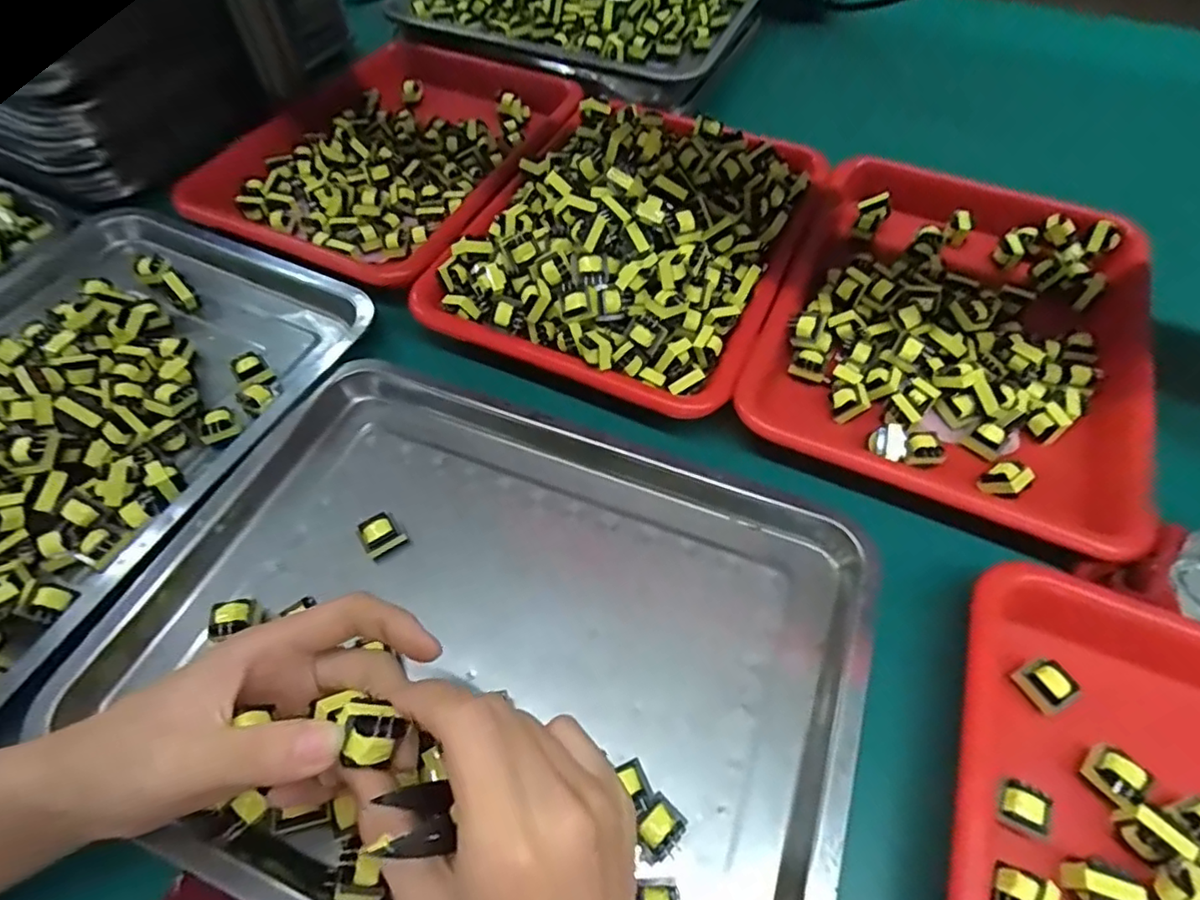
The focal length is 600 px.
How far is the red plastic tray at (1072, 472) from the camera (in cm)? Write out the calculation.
Edge pixels: (739, 377), (1158, 531)
Physical span ≈ 33.7 cm
Apparent span = sqrt((1158 - 739)^2 + (531 - 377)^2) = 446 px
Distance from the camera = focal length * physical span / apparent span = 600 * 33.7 / 446 = 45.3 cm
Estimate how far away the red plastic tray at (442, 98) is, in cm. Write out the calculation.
Edge pixels: (172, 202), (580, 90)
Physical span ≈ 42.4 cm
Apparent span = sqrt((580 - 172)^2 + (202 - 90)^2) = 423 px
Distance from the camera = focal length * physical span / apparent span = 600 * 42.4 / 423 = 60.1 cm
